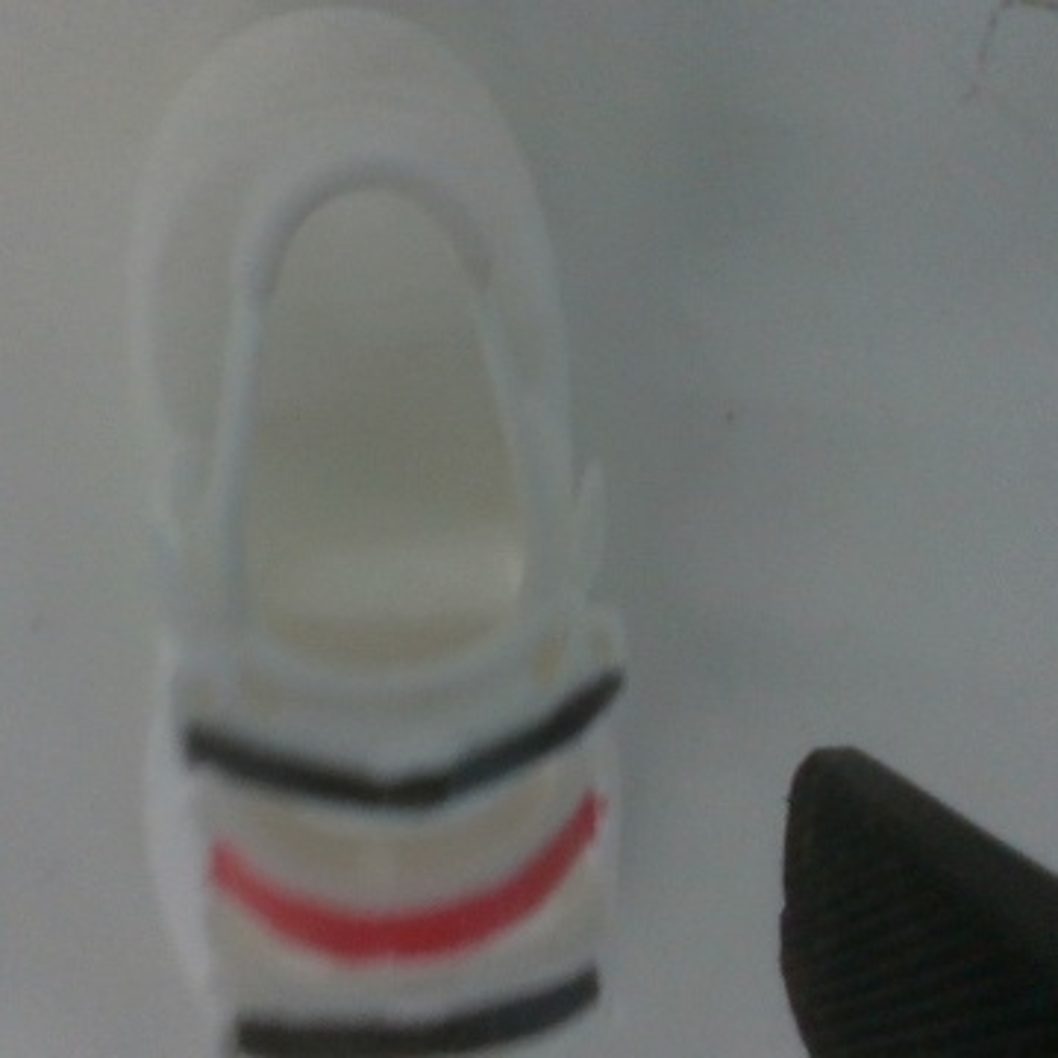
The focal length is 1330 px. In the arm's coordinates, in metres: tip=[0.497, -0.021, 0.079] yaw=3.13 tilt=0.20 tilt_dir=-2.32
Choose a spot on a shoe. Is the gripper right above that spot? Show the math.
Shoe: at (383, 774)
Going straight down, the gripper lands at: (327, 683)
Error right in the image ~ 0.007 m
Error up in the image ~ -0.012 m
Image right, in the arm's axes = (cos(yaw), sin(yaw)) = (cos(3.13), sin(3.13)) = (-1.000, 0.012)
Image up, in the arm's axes = (-sin(yaw), cos(yaw)) = (-0.012, -1.000)
Move = error right * image right + error up * image up = 0.007 * (-1.000, 0.012) + (-0.012) * (-0.012, -1.000) = (-0.007, 0.012) m
Goal = tip + move = (0.497, -0.021) + (-0.007, 0.012) = (0.490, -0.009) m
Length of the move = sqrt((-0.007)**2 + 0.012**2) = 0.014 m
Lined up (within 0.02 m)? 0.014 < 0.02, so yes
